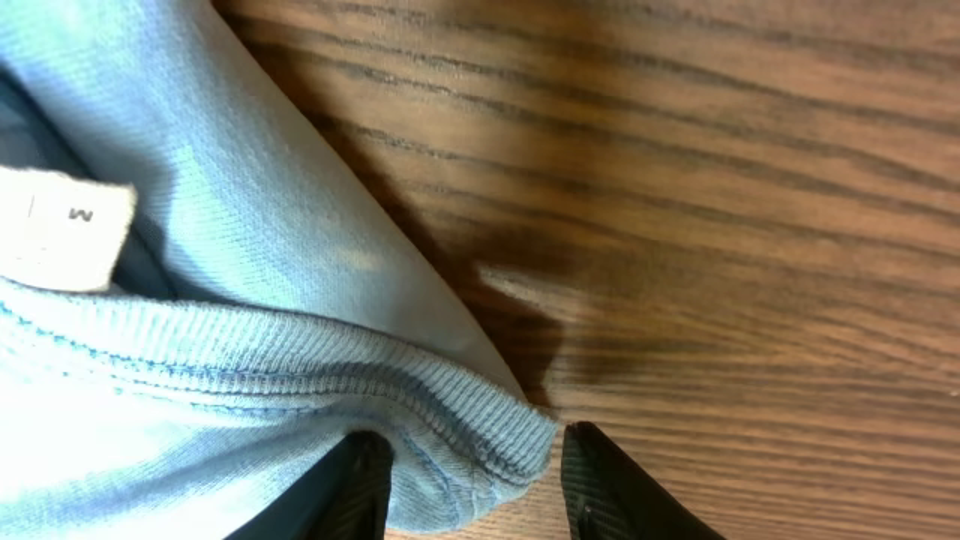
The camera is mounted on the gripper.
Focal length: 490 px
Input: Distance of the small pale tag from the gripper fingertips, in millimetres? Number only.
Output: 83
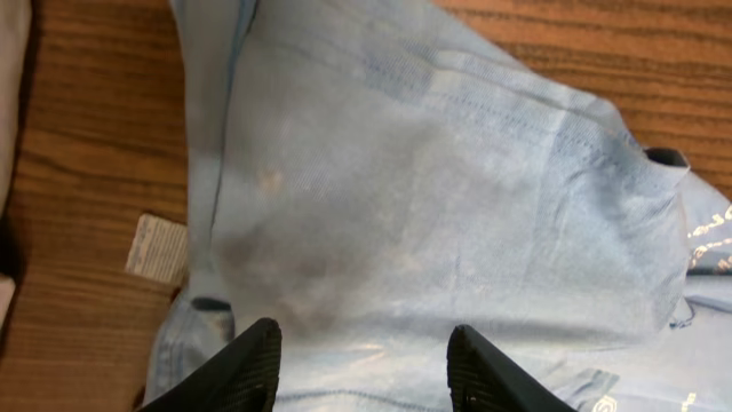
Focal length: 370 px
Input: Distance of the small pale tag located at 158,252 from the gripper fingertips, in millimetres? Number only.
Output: 97
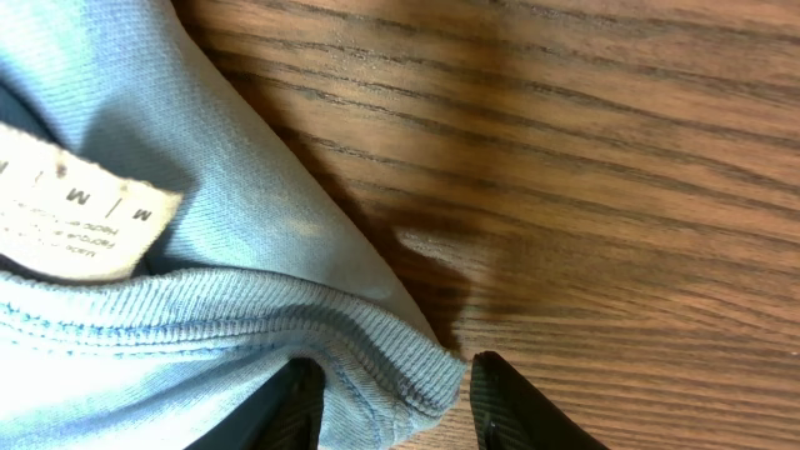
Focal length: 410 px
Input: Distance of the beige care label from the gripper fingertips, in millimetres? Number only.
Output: 75
